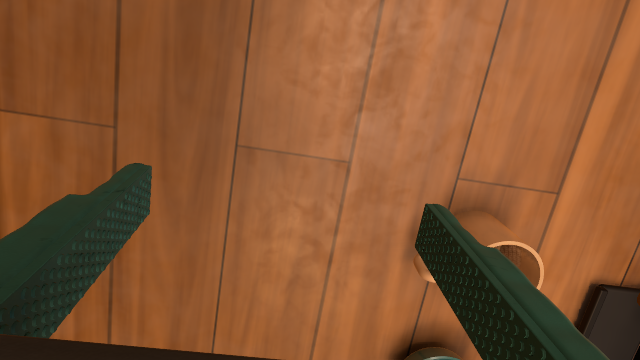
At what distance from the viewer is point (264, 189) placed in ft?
1.650

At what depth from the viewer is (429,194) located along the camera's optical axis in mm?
518

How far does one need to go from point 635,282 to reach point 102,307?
0.690m

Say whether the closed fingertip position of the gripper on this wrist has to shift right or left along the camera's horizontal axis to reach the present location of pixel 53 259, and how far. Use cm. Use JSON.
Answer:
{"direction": "left", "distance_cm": 5.6}

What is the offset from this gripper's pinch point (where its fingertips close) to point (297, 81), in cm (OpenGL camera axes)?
(-1.0, 11.9, -25.9)

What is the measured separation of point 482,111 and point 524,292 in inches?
15.33

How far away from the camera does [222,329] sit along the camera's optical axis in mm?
559

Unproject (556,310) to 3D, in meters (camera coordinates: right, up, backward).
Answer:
(0.071, -0.039, -0.130)

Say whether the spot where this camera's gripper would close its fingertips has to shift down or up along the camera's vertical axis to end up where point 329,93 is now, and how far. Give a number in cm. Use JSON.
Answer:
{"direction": "up", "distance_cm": 10.8}

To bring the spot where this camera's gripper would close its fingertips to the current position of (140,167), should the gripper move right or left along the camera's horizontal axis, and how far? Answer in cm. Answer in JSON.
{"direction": "left", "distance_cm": 6.4}

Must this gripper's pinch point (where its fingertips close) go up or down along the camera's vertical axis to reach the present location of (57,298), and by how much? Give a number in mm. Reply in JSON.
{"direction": "down", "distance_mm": 19}

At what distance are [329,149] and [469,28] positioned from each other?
19.7 centimetres

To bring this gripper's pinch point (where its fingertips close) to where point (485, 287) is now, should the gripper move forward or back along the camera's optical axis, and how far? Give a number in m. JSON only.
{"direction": "back", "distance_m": 0.064}

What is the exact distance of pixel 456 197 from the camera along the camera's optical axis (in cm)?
52.2

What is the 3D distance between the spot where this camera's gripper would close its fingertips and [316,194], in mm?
302

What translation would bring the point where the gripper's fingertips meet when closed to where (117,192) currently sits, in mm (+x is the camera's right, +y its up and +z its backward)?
(-61, 9, 47)

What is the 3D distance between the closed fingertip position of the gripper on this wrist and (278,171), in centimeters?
29.3

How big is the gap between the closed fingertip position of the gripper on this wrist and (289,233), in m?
0.320

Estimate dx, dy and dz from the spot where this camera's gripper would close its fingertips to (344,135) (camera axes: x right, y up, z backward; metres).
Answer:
(0.042, 0.063, -0.281)

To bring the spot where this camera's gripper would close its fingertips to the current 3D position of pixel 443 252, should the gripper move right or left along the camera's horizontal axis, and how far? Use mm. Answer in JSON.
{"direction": "right", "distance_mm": 66}
